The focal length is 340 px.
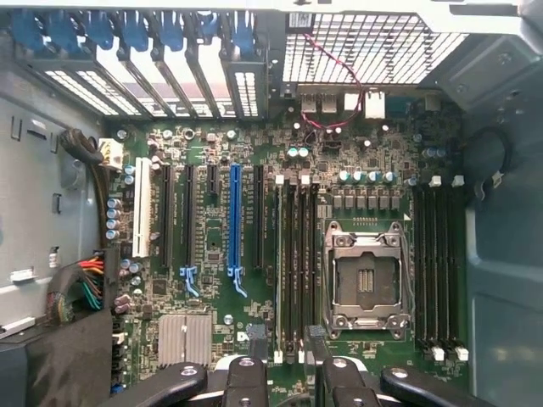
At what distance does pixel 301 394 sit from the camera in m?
0.287

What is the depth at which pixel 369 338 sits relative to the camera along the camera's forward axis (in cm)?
29.6

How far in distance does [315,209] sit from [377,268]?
0.076 metres

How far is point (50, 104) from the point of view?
0.764 feet

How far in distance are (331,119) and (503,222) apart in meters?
0.165

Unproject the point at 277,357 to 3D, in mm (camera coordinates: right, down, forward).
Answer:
(5, 126, 280)

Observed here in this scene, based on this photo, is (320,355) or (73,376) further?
(73,376)

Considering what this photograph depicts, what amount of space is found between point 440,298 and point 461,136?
0.150 meters

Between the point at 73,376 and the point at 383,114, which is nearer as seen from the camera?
the point at 73,376

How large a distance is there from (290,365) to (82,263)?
0.632 ft

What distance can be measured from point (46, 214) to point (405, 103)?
1.004ft

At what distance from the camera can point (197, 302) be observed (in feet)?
0.967

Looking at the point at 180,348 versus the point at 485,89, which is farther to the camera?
the point at 180,348

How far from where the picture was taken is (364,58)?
0.231 m

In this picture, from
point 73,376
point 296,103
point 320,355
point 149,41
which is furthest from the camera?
point 296,103

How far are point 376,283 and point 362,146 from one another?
125mm

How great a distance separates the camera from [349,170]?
30.6 centimetres

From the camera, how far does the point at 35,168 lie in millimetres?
219

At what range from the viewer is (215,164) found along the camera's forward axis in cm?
30.6

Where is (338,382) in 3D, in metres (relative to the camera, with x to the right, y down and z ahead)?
(0.020, 0.050, 0.095)

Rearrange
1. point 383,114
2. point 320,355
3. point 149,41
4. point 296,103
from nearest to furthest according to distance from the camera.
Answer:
point 320,355 → point 149,41 → point 383,114 → point 296,103

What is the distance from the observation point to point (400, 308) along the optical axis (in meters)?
0.294

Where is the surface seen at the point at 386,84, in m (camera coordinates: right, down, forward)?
(0.096, -0.102, 0.275)
